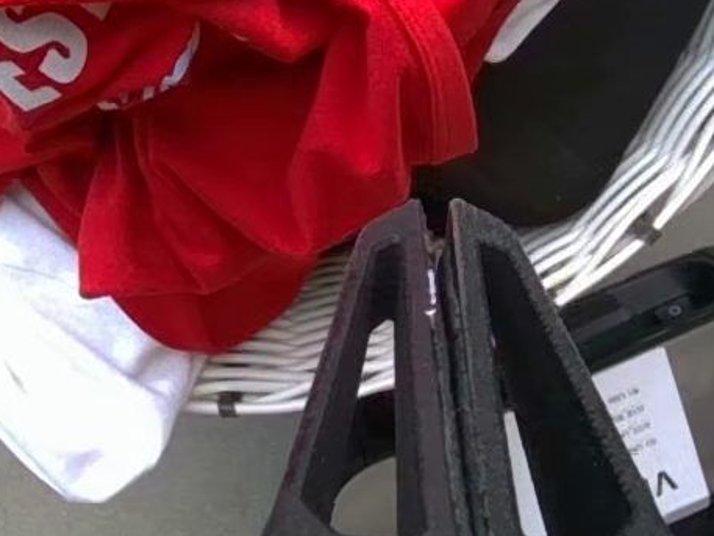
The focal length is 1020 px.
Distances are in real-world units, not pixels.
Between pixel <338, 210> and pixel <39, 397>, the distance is 5.3 inches.
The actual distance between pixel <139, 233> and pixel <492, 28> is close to 4.4 inches.
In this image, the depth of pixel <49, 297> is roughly 12.8 inches.
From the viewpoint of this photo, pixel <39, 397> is 13.3 inches away.
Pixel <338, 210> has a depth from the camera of 10.6 inches.
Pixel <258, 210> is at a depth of 10.6 inches.
